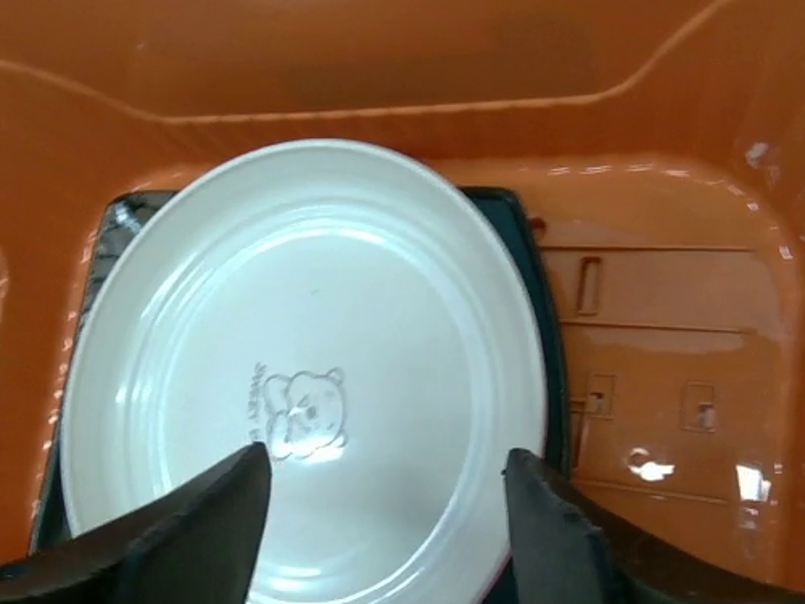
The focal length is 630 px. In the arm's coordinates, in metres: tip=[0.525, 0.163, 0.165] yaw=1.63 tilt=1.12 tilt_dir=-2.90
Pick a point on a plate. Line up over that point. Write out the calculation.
Plate: pixel (321, 306)
Where the gripper would land: (457, 479)
Error right in the picture ≈ -0.056 m
Error up in the picture ≈ 0.066 m
Picture right, in the arm's axes = (cos(yaw), sin(yaw)) = (cos(1.63), sin(1.63)) = (-0.059, 0.998)
Picture up, in the arm's axes = (-sin(yaw), cos(yaw)) = (-0.998, -0.059)
Move = error right * picture right + error up * picture up = -0.056 * (-0.059, 0.998) + 0.066 * (-0.998, -0.059) = (-0.063, -0.060) m
New position = tip + move = (0.525, 0.163) + (-0.063, -0.060) = (0.462, 0.103) m
Length of the move = sqrt((-0.063)^2 + (-0.060)^2) = 0.087 m
Lined up before the move (within 0.02 m)? 0.087 >= 0.02, so no
